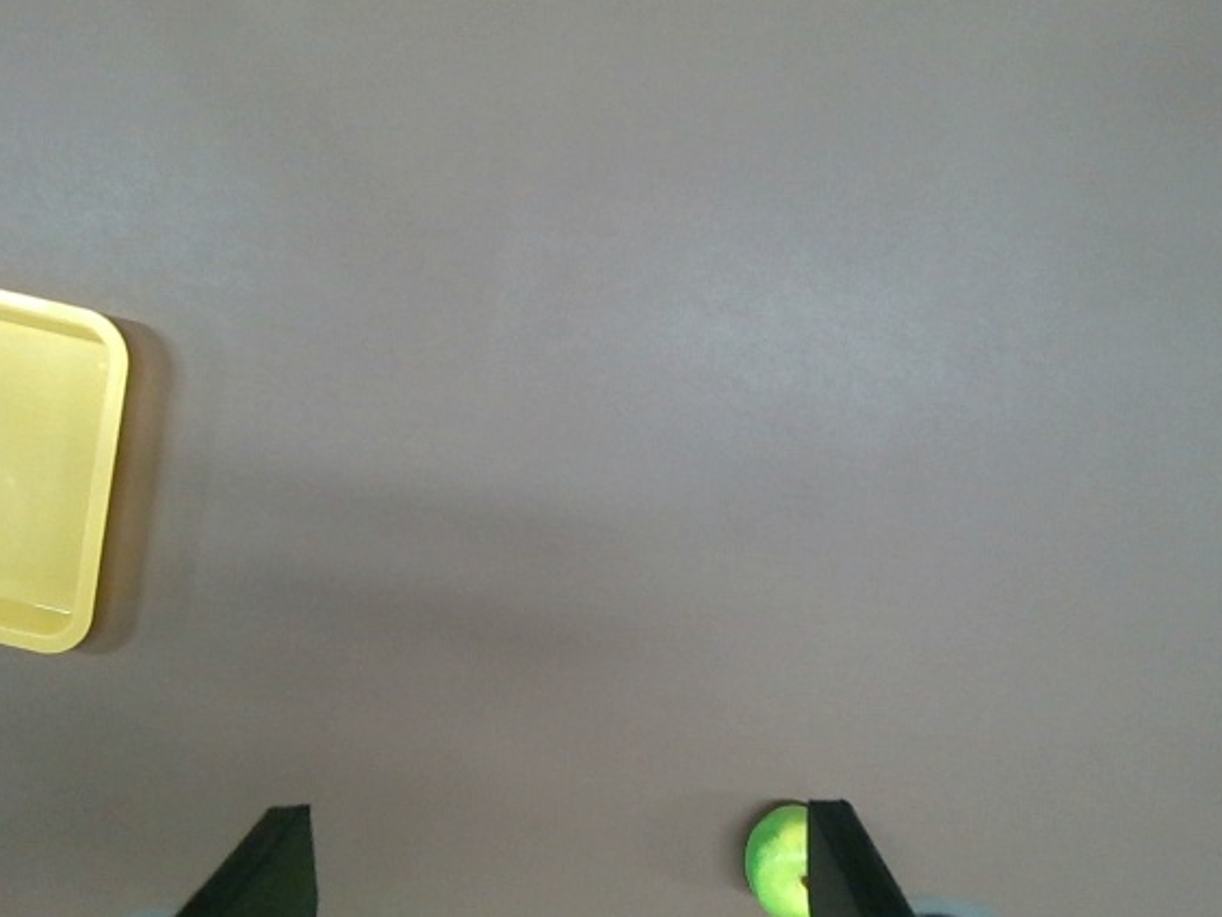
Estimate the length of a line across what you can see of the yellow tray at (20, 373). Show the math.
Actual size ≈ 26.3 cm
Edges: (22, 295), (22, 647)
Size in the image = 647 − 295 = 352 px
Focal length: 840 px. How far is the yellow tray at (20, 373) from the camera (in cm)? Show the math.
Distance = focal length × actual size / size in the image = 840 × 26.3 / 352 = 62.8 cm
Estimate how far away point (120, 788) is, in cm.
68.1
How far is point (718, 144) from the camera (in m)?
0.591
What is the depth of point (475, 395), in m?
0.624
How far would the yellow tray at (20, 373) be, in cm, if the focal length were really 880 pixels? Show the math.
Distance = focal length × actual size / size in the image = 880 × 26.3 / 352 = 65.8 cm
